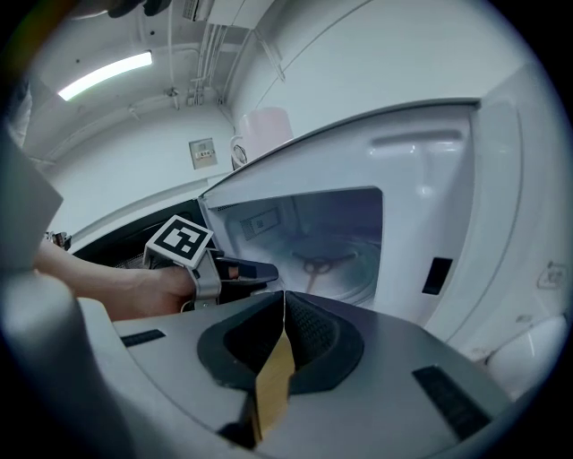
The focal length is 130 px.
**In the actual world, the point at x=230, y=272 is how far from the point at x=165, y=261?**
The direct distance between the point at x=230, y=272 and the point at x=165, y=261 works out to 9 cm.

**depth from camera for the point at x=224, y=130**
The point at x=224, y=130 has a depth from the camera of 230 cm.

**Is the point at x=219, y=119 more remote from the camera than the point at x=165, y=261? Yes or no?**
yes

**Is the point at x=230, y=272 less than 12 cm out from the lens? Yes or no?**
no

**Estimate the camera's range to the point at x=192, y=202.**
The point at x=192, y=202 is at a depth of 24 cm.

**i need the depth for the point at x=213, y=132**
The z-distance from the camera to the point at x=213, y=132 is 221 cm.

